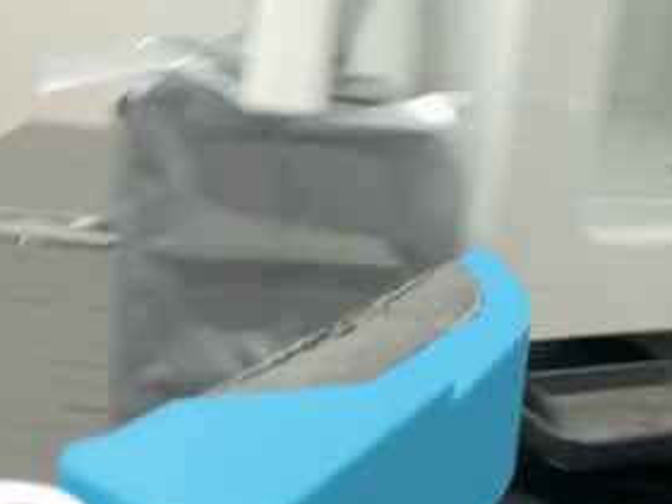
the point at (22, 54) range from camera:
105cm
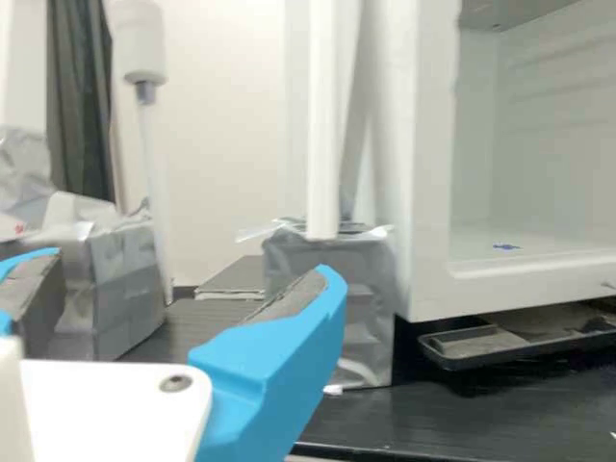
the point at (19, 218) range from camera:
35cm
